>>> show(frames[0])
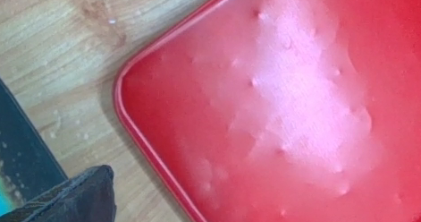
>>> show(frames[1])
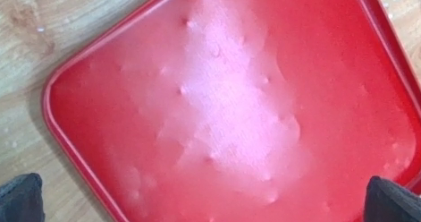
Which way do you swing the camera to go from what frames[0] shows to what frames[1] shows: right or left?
right
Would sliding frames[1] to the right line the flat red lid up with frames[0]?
yes
